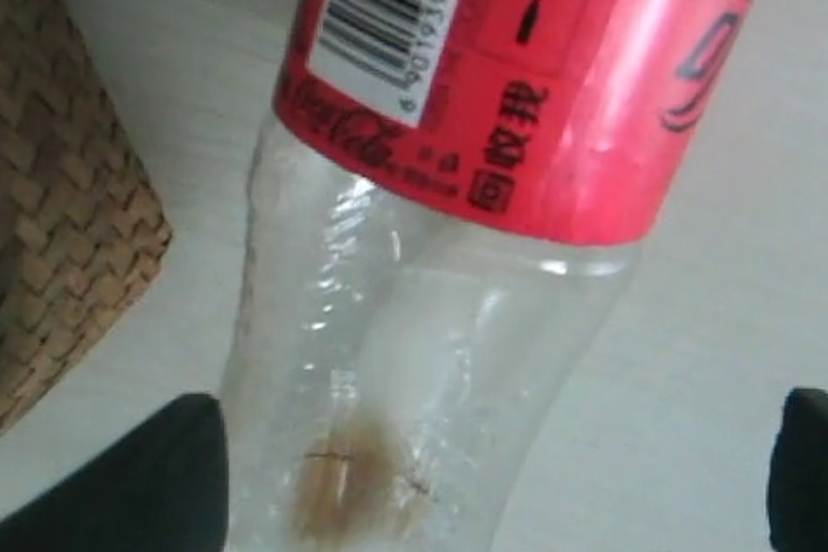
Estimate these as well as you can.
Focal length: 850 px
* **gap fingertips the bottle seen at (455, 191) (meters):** 0.039
